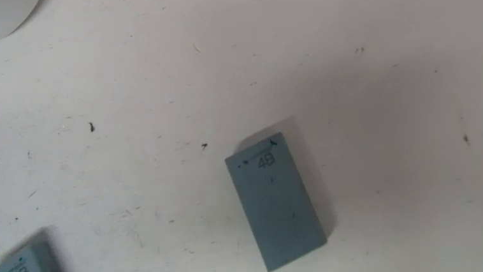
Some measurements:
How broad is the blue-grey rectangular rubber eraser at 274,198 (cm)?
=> Approx. 2.5 cm.
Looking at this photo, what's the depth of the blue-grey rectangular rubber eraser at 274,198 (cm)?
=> Approx. 16.7 cm.
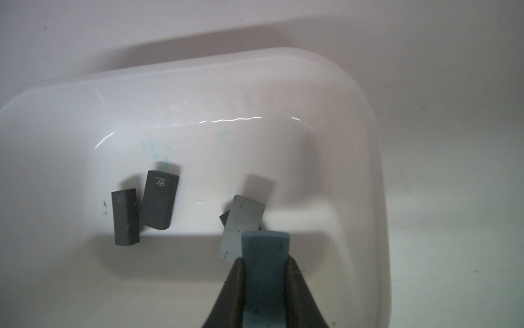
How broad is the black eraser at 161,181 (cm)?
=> Approx. 2.6 cm.
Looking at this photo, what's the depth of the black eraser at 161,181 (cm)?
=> Approx. 15.8 cm.
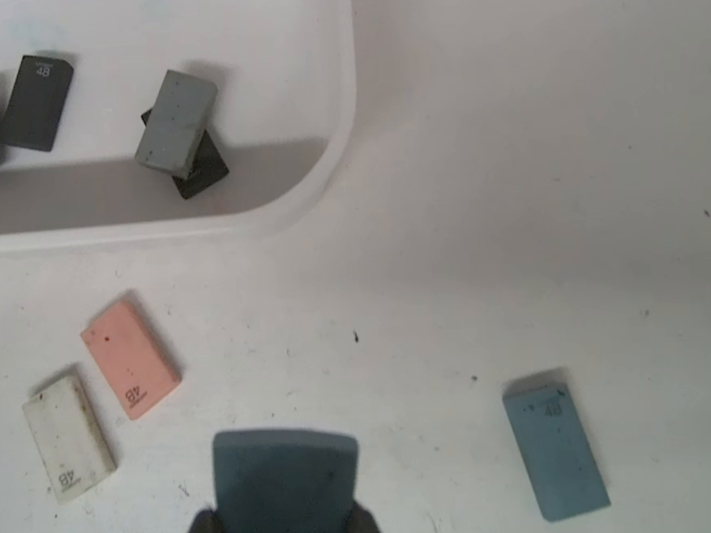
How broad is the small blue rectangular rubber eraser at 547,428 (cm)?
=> Approx. 2.6 cm.
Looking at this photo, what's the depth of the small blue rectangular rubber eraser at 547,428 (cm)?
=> Approx. 21.7 cm.
